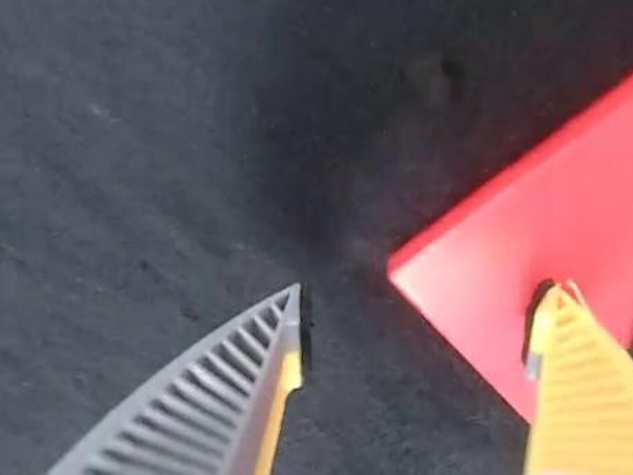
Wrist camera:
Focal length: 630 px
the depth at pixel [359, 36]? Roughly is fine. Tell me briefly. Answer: From the lens, pixel [359, 36] is about 0.11 m away.
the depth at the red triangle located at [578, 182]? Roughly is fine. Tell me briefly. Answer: From the lens, the red triangle located at [578, 182] is about 0.12 m away.
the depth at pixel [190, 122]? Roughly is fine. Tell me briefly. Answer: From the lens, pixel [190, 122] is about 0.12 m away.
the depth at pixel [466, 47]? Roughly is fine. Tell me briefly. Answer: From the lens, pixel [466, 47] is about 0.11 m away.
